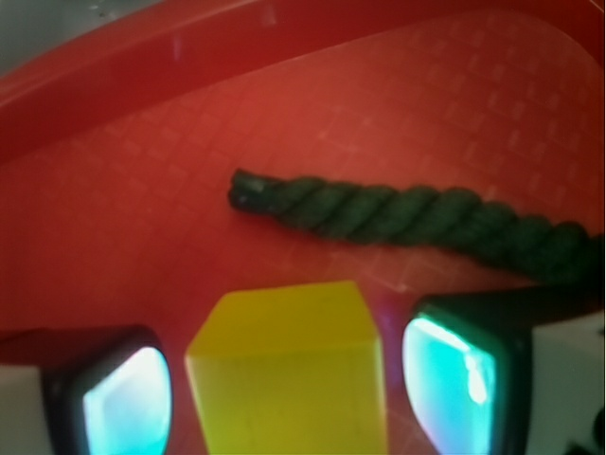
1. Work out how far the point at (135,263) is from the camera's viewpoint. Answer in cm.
Its depth is about 7.6cm.
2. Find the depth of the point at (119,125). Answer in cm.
The point at (119,125) sits about 8.4cm away.
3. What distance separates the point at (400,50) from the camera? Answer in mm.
The depth is 81mm.
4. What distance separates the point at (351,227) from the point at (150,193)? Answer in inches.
Looks like 2.0in.
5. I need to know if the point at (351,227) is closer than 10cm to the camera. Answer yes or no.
Yes.
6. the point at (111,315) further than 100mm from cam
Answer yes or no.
No.
